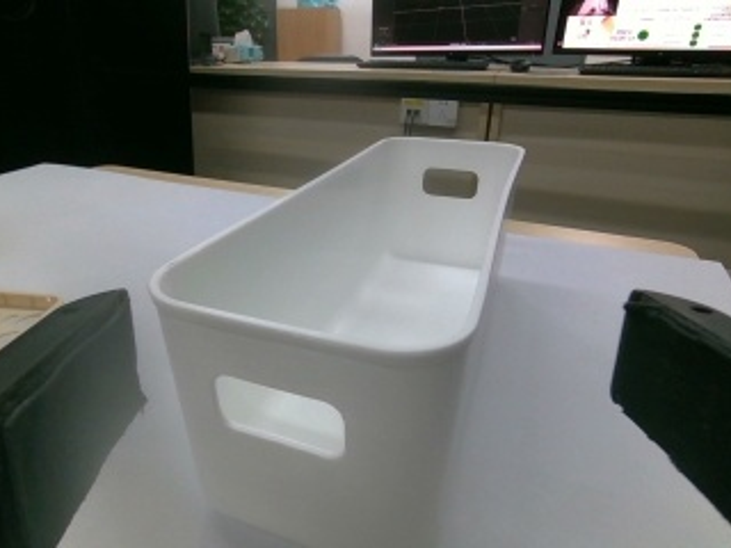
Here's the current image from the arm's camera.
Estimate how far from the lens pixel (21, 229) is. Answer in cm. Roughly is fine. 45 centimetres.
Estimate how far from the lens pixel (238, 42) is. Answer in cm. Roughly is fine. 192 centimetres.
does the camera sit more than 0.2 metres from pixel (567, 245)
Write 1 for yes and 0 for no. 1
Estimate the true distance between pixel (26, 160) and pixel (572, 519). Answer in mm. 1734 millimetres.
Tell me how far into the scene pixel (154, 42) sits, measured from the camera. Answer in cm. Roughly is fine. 134 centimetres.
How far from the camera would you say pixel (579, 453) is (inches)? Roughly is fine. 9 inches.
